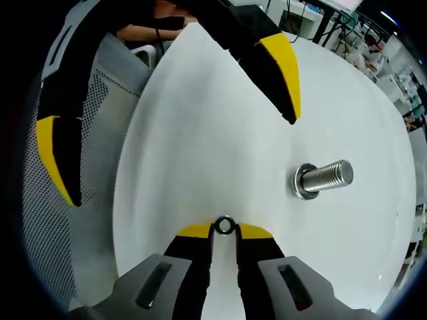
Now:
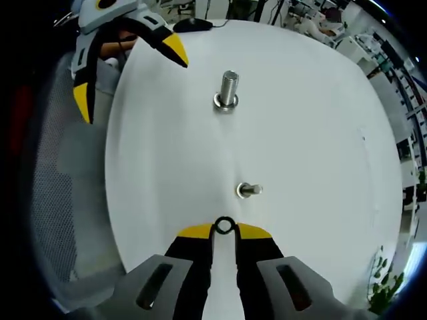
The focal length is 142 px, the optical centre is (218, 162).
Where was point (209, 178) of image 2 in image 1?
hidden
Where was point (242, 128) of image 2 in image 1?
[312, 221]
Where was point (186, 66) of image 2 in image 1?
[287, 123]
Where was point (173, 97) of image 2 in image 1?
[229, 147]
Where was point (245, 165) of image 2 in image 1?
hidden
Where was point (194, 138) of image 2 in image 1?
hidden
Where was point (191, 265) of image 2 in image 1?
on the gripper
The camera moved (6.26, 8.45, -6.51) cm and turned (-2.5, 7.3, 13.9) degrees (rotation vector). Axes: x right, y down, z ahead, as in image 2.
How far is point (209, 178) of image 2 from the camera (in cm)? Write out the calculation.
Same point in image 1: hidden, so can't triangulate
Depth ~ 18.3 cm
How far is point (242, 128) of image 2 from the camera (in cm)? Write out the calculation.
Same point in image 1: (312, 221)
Lens distortion: too large to triangulate
Depth ~ 20.0 cm
